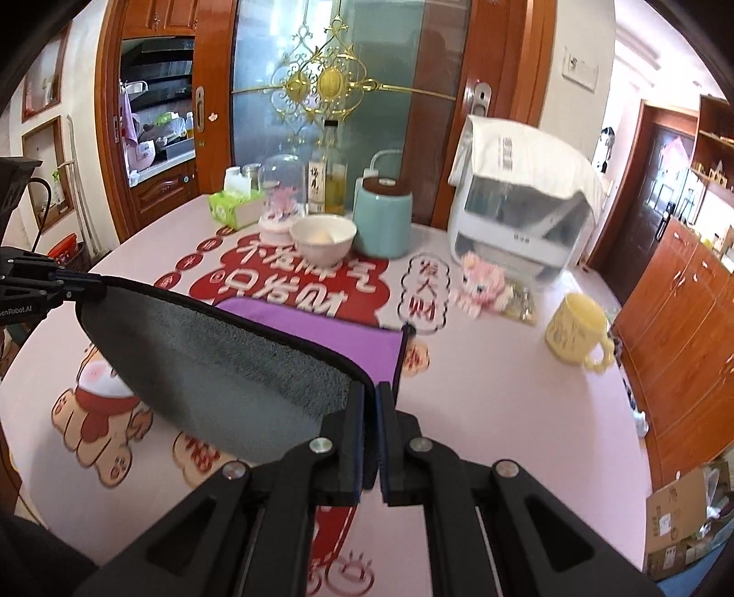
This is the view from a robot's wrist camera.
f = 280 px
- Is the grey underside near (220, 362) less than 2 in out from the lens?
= no
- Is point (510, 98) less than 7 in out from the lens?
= no
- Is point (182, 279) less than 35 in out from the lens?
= yes
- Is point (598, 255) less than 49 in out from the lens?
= no
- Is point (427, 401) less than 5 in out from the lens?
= no
